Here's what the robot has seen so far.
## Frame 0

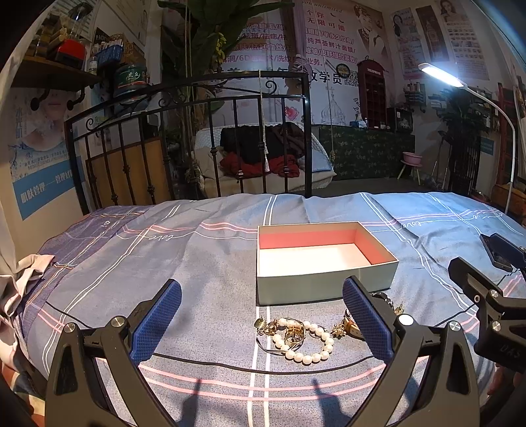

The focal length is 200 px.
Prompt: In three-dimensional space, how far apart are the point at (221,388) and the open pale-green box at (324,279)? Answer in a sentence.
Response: Measured in 3D, the distance from the point at (221,388) to the open pale-green box at (324,279) is 17.3 cm.

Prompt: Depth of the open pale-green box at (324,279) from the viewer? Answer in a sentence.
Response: The camera sees the open pale-green box at (324,279) at a depth of 23.7 cm.

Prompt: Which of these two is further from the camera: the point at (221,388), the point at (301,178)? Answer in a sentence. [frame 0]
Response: Between the point at (301,178) and the point at (221,388), the one that lies farther from the camera is the point at (301,178).

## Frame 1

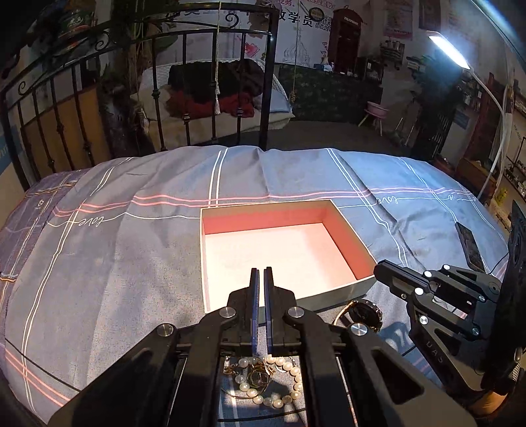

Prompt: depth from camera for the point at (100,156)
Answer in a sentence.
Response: The photo places the point at (100,156) at a depth of 62.0 cm.

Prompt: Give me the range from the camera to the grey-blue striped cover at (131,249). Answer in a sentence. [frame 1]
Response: The z-distance from the camera to the grey-blue striped cover at (131,249) is 24.8 cm.

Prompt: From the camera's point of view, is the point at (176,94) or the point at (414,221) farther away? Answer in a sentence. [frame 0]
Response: Of the point at (414,221) and the point at (176,94), the more distant from the viewpoint is the point at (176,94).

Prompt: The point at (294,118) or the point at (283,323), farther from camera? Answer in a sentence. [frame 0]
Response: Depth comparison of the point at (294,118) and the point at (283,323): the farther is the point at (294,118).

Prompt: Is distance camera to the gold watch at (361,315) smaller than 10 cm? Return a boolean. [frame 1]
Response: false

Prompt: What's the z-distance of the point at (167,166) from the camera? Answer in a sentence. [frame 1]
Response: The distance between the lens and the point at (167,166) is 40.8 cm.

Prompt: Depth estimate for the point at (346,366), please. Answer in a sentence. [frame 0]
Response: The range from the camera to the point at (346,366) is 15.2 cm.

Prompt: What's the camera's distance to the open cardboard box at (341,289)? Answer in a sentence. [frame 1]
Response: The camera is separated from the open cardboard box at (341,289) by 19.2 cm.

